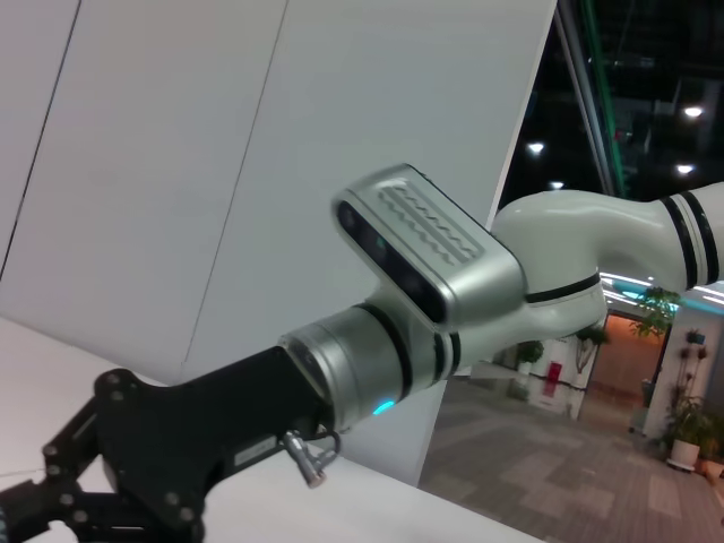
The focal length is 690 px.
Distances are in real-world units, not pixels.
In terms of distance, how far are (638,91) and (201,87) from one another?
4378 mm

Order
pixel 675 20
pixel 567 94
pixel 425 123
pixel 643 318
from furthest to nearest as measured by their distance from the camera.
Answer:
pixel 643 318 → pixel 567 94 → pixel 675 20 → pixel 425 123

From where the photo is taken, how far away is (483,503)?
129.78 inches

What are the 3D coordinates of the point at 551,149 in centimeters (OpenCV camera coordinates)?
(159.3, -102.3, 562.3)

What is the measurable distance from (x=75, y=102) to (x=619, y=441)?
19.979 feet

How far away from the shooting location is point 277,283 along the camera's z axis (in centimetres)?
99.7

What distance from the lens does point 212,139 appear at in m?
1.065

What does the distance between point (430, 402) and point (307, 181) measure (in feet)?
1.175

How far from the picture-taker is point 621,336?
21.862 ft

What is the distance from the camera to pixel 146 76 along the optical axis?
112.1cm

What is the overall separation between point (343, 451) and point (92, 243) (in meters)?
0.543

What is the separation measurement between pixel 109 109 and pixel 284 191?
36.3 centimetres

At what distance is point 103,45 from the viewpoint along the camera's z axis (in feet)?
3.798

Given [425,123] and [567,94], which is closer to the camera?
[425,123]

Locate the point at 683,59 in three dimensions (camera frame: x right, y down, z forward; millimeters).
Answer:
(2051, -1353, 4344)

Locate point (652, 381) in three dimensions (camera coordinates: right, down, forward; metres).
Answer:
(2.790, 0.998, 6.536)

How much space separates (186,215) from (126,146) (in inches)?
6.62

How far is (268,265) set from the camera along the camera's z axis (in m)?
1.006

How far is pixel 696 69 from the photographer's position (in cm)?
440.5

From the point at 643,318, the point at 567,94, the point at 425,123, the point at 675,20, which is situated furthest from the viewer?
the point at 643,318

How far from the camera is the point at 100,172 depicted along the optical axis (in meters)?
1.137

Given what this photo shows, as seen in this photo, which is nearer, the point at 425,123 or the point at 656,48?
the point at 425,123

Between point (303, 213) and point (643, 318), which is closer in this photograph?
point (303, 213)
